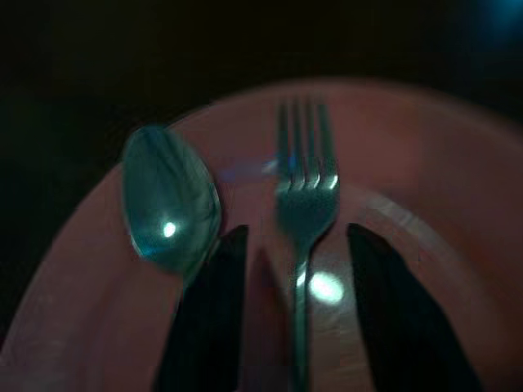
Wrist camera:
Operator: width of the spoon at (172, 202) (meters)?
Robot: I'd estimate 0.036m.
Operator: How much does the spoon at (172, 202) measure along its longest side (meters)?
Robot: That's around 0.055m.
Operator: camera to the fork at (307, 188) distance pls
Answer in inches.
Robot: The camera is 4.8in from the fork at (307, 188).
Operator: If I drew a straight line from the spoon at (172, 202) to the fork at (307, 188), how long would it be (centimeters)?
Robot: They're about 5.0cm apart.
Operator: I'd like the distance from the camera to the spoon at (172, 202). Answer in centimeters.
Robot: That's 12.2cm.
